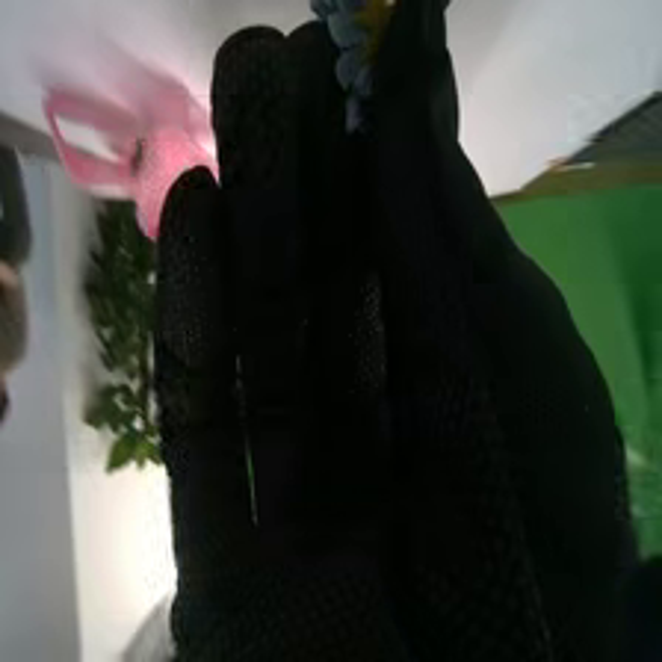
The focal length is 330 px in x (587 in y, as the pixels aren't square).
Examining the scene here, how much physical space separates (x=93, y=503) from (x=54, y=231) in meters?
1.209

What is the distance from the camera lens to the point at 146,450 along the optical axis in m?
2.781

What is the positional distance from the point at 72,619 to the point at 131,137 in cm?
329.2

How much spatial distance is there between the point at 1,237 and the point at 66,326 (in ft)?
2.654

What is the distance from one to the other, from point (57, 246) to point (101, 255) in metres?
0.277

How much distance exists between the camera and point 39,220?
241.2 cm

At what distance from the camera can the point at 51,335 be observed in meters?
2.468

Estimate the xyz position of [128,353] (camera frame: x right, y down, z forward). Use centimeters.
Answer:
(-169.2, 11.3, 273.0)

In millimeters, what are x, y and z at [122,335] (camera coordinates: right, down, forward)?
(-1717, 30, 2693)

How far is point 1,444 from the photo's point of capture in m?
2.388

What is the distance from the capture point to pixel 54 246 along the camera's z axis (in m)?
2.473

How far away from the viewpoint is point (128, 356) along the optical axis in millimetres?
2732

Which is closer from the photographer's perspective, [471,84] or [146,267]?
[471,84]

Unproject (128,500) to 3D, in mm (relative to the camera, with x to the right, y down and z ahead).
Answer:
(-1756, 828, 2831)

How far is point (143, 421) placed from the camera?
276.5 centimetres

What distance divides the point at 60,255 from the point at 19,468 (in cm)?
91.7

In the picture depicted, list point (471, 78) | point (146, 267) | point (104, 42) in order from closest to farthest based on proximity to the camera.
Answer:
point (104, 42)
point (471, 78)
point (146, 267)

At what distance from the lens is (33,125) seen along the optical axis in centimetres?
14.2

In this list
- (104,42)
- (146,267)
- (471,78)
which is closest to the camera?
(104,42)

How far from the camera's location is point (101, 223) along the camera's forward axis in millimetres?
2689

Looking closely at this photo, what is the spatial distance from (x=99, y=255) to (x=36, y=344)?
0.547 meters
